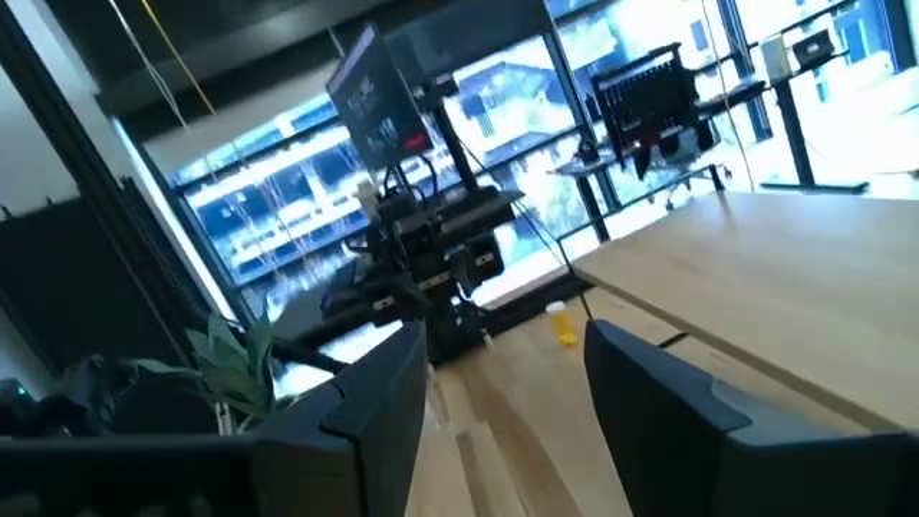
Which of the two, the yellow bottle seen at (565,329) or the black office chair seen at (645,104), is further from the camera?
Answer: The black office chair sits farther back.
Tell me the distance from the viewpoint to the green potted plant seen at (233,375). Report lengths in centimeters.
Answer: The depth is 63.0 cm.
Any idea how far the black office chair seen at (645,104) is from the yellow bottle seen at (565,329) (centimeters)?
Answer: My estimate is 216.6 cm.
